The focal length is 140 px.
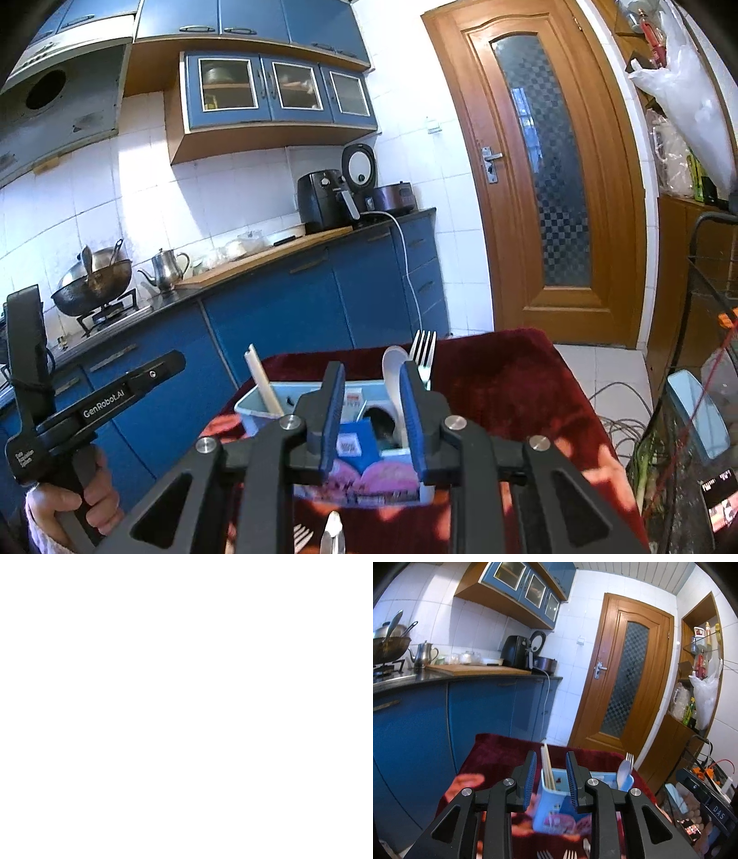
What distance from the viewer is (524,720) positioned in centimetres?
110.2

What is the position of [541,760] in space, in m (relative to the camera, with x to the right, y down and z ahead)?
(-0.035, 0.129, 0.416)

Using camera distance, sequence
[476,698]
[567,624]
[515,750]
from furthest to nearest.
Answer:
[567,624], [476,698], [515,750]

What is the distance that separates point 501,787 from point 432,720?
0.52 metres

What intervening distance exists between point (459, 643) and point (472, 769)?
957mm

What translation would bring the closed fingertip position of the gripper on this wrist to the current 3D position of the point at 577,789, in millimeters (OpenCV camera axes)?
(15, 7, -56)

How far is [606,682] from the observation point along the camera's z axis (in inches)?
52.75

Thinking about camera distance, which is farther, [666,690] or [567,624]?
[567,624]

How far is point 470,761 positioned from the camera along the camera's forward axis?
0.32 metres

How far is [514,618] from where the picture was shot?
1.13 metres

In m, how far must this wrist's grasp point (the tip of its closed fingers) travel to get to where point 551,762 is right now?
0.31

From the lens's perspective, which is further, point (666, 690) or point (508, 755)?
point (666, 690)

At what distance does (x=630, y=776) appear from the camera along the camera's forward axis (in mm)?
248

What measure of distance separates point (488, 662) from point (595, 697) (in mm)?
1073

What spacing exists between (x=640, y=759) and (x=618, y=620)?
1.55 meters

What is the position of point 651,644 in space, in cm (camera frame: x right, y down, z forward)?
(103.8, -77.2, 104.6)

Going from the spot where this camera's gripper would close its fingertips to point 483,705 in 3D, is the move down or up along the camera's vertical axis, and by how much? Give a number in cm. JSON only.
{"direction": "up", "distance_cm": 9.7}

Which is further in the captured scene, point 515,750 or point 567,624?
point 567,624

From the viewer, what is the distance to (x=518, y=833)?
0.19 m

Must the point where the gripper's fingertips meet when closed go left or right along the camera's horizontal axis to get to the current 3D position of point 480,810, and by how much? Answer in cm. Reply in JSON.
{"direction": "left", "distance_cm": 4.3}

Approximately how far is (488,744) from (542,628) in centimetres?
148.0

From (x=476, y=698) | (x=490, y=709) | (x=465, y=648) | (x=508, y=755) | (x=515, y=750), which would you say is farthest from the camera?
(x=465, y=648)

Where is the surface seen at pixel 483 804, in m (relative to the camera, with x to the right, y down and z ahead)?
(-0.039, 0.049, 0.062)

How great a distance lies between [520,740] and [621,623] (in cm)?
149.4

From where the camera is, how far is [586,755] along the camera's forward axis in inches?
19.60

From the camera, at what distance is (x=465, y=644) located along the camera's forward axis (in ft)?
2.70

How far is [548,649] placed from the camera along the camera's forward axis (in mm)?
1486
